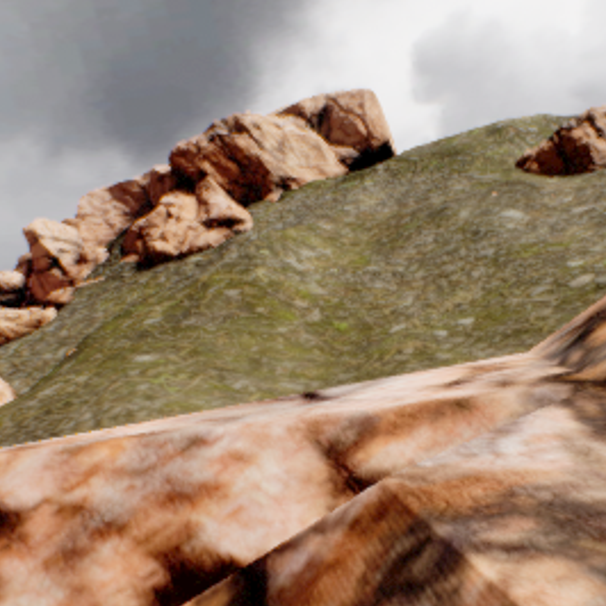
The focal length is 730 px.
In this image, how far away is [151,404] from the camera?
26.2 m

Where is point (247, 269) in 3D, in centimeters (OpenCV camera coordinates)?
(-316, -172, 4572)

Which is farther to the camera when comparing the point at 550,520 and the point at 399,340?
the point at 399,340

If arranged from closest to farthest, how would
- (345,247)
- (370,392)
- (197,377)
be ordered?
(370,392) < (197,377) < (345,247)

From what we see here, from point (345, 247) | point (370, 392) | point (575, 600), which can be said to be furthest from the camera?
point (345, 247)

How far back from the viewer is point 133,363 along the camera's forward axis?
32.7 m

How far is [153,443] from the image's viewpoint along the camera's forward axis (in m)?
4.69

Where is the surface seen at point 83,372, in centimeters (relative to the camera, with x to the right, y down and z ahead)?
(-937, 325, 3331)

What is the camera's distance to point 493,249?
43.2 m

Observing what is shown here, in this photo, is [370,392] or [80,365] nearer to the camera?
[370,392]

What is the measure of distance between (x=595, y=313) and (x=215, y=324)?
33.0 meters

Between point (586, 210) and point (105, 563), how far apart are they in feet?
154

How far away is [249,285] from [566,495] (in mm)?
40288

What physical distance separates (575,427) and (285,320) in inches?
1357

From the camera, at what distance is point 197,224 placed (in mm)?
79832

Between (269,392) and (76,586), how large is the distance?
24.3 m

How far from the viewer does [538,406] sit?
4.21 m

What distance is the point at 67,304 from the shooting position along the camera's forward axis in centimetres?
7673

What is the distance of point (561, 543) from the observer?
2691mm

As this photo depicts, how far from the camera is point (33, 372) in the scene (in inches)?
2362

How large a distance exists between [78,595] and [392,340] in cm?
3021

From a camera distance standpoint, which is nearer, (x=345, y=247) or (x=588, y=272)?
(x=588, y=272)

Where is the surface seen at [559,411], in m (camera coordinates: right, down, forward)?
(1.41, 0.60, 3.83)
